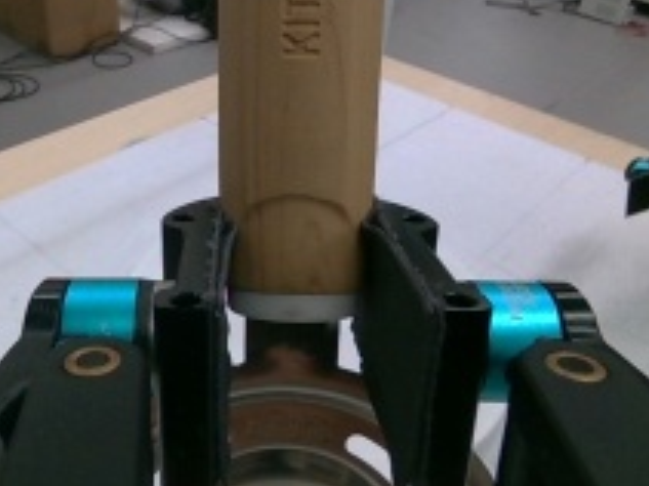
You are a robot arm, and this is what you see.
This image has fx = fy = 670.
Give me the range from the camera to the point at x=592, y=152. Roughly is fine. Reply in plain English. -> In camera coordinates, the point at x=592, y=152 has a depth of 63 centimeters.
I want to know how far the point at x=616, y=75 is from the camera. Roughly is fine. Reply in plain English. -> Seen from the camera, the point at x=616, y=75 lies at a depth of 256 centimeters.
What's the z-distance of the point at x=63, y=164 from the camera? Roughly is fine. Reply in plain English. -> The distance from the camera to the point at x=63, y=164 is 49 centimeters.
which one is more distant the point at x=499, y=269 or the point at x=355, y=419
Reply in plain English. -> Out of the point at x=499, y=269 and the point at x=355, y=419, the one further from the camera is the point at x=499, y=269.
